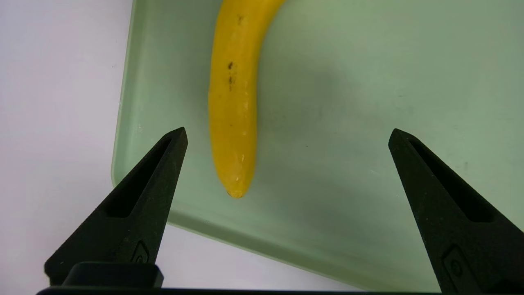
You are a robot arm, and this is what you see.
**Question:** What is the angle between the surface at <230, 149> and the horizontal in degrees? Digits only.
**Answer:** 10

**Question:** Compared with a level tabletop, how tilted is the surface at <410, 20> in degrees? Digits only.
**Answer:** 1

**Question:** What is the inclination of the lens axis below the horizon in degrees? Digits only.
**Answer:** 76

